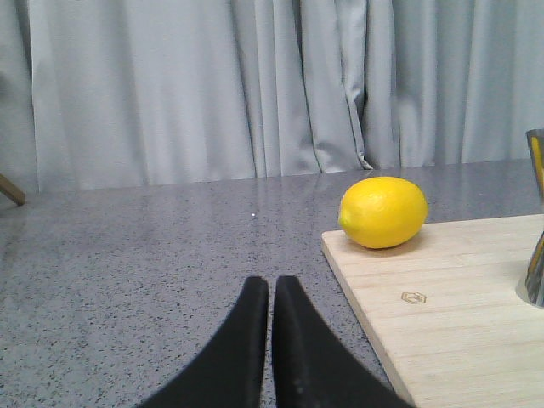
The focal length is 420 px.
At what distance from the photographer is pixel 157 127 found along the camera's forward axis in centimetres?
72.8

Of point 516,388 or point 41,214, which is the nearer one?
point 516,388

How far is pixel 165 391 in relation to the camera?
0.212ft

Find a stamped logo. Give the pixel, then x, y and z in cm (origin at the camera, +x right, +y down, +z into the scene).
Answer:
[414, 297], at (10.2, 8.0, 30.3)

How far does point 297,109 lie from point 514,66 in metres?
0.393

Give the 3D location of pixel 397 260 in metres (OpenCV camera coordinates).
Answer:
(0.107, 0.063, 0.360)

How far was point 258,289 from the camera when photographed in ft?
0.335

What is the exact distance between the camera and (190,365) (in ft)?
0.240

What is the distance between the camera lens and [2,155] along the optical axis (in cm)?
69.6

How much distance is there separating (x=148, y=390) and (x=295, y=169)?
530mm

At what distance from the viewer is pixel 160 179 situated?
746 mm

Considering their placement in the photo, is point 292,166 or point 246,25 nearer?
point 246,25

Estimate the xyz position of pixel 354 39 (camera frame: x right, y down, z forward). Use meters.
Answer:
(0.132, -0.237, 0.677)

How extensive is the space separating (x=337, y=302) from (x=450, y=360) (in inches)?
4.25

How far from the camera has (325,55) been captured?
2.252 ft

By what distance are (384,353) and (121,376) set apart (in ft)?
0.542

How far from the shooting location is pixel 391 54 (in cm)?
69.3

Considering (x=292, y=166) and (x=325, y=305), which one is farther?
(x=292, y=166)
